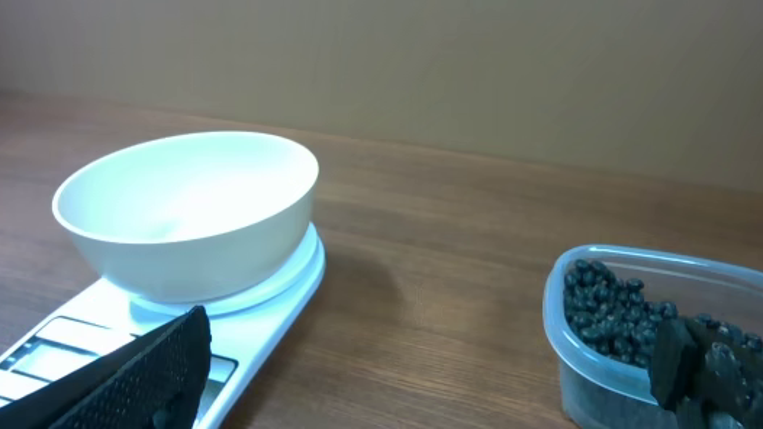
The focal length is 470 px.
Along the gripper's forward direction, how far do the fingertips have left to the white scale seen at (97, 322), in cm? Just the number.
16.4
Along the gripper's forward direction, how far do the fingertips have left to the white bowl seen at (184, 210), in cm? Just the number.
26.8
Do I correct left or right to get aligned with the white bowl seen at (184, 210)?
left
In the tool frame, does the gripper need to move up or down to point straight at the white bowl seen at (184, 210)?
down
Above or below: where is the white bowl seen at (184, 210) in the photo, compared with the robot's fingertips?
Above.
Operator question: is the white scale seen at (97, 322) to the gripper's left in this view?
Yes.
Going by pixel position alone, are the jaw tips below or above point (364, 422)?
Above.
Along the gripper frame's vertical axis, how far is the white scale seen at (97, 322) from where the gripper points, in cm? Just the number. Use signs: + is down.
15.0
